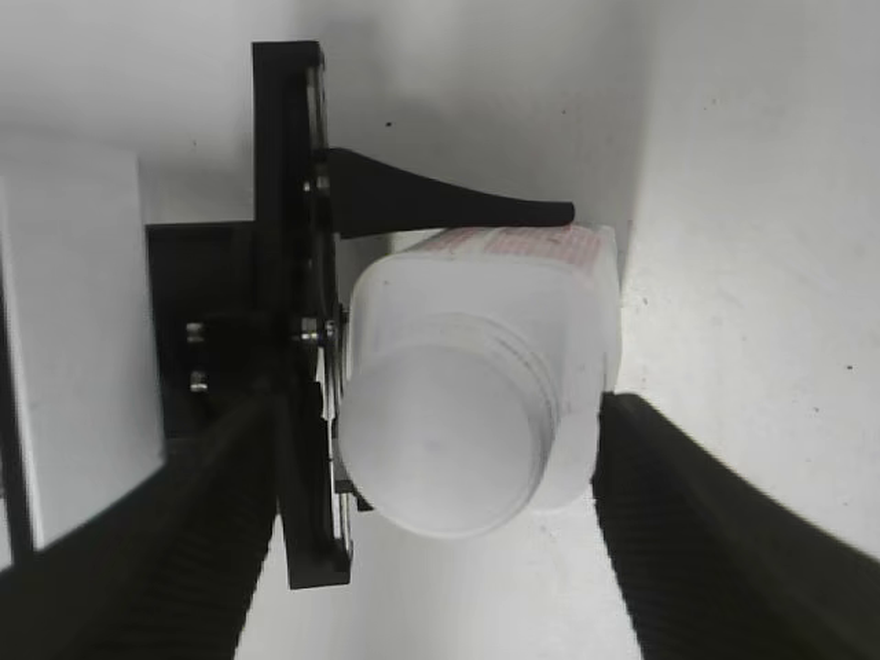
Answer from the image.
For this image, determine the depth of the cap at <442, 440>.
[A] 18 in
[B] 4 in
[C] 9 in
Answer:
B
